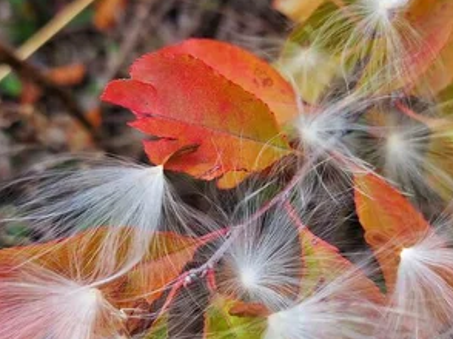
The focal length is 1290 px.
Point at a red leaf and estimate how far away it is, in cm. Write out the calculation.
Location: (208, 110)
Opposite edges: (111, 82), (285, 136)
Size in the image = √((285 - 111)² + (136 - 82)²) = 182 px
True size ≈ 4.1 cm
Distance from the camera = focal length · true size / size in the image = 1290 · 4.1 / 182 = 29.1 cm
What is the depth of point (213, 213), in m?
0.303
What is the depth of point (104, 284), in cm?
28.3
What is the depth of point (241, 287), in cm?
29.2
